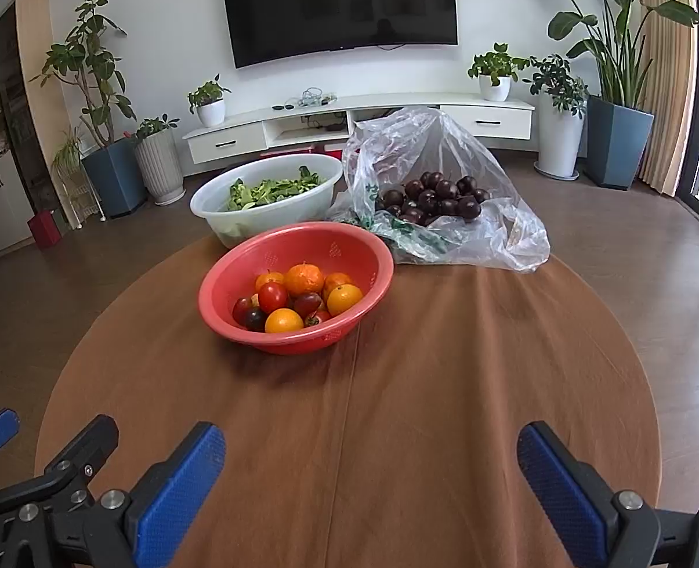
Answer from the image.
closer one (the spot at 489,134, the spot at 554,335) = the spot at 554,335
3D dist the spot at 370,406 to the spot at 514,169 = 210.9 centimetres
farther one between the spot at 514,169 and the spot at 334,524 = the spot at 514,169
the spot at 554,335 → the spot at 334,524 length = 26.8 centimetres
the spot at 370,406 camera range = 27.5 centimetres
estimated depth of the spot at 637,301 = 97.8 centimetres
